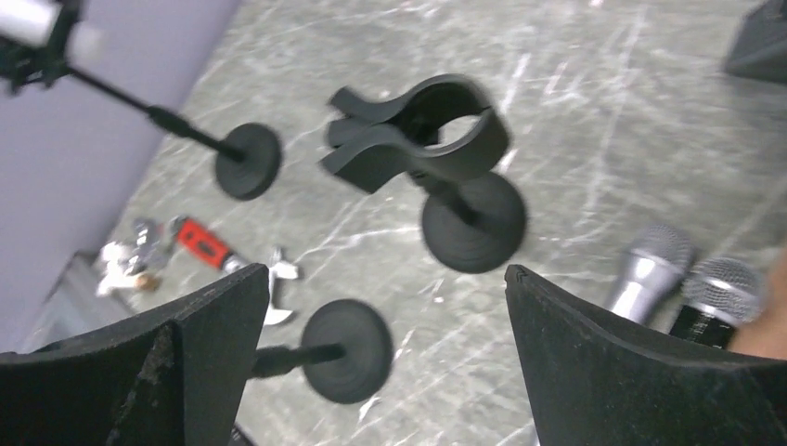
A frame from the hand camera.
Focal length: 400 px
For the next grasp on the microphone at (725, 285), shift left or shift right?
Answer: right
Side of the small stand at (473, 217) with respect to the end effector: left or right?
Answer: right
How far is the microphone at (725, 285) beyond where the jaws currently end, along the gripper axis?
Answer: ~7.3 cm
